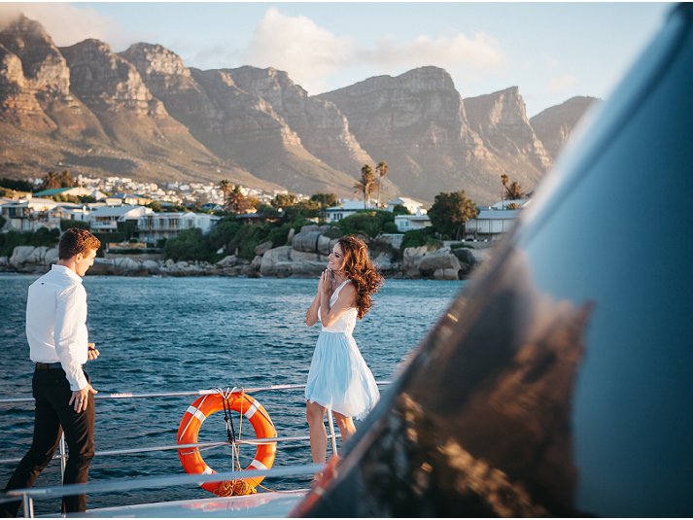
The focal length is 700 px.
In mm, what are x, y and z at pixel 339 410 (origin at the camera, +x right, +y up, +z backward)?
(-42, -919, -4254)

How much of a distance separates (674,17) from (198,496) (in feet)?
39.1

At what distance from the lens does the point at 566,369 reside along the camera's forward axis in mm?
886

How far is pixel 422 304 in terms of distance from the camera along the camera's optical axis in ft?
178

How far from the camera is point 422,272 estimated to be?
257 feet

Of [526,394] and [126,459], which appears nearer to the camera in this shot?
[526,394]

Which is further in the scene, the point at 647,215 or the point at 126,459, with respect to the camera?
the point at 126,459

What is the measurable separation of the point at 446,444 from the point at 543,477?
129 mm

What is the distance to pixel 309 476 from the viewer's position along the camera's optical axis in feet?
40.7

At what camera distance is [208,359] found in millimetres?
31509

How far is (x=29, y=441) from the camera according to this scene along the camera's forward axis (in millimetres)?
15500

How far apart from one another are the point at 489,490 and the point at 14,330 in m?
44.2

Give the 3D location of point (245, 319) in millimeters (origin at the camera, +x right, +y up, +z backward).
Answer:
(-6794, -3985, -46736)

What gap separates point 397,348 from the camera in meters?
34.1

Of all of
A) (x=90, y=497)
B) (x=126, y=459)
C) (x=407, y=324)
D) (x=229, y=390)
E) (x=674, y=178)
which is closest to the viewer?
(x=674, y=178)

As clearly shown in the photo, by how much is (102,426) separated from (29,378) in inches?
424

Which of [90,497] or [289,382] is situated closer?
[90,497]

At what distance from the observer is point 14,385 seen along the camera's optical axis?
77.3 feet

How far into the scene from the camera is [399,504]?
0.93 m

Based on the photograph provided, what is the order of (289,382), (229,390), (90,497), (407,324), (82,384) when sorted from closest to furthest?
(82,384), (229,390), (90,497), (289,382), (407,324)

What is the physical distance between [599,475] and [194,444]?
428cm

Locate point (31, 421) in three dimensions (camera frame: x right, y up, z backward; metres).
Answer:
(-7.97, -4.08, -17.51)

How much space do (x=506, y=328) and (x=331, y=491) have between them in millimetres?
340
